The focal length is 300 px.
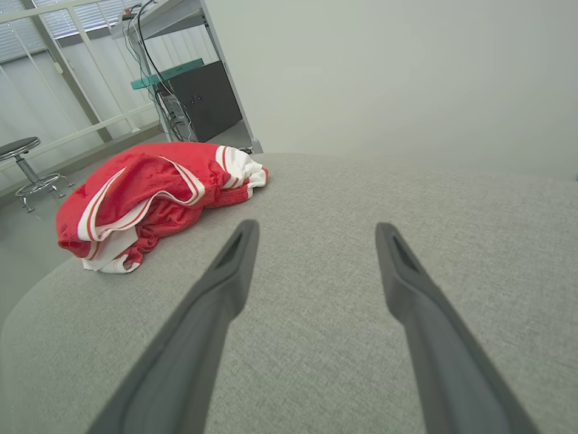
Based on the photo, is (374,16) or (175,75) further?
(175,75)

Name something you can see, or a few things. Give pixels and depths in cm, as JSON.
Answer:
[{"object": "garment", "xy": [146, 193], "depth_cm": 37.1}]

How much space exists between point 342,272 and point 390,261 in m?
0.170

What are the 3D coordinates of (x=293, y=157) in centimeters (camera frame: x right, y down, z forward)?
(1.0, -11.4, 56.8)

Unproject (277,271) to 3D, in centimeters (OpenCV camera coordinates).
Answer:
(-1.0, 5.0, 27.8)

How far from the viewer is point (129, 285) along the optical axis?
341 mm

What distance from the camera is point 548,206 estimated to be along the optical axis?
255 millimetres

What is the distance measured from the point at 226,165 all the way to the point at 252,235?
13.82 inches

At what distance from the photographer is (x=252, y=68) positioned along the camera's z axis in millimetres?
943

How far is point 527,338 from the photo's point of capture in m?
0.160

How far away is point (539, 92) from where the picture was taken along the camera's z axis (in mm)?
455

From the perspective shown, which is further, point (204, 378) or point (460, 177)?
point (460, 177)

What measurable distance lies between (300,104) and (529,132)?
1.925ft

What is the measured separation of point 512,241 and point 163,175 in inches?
14.70

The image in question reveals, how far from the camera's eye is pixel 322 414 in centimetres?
16.8

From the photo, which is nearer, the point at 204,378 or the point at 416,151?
the point at 204,378

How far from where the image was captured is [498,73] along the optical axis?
486 mm

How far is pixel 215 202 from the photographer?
0.418 meters
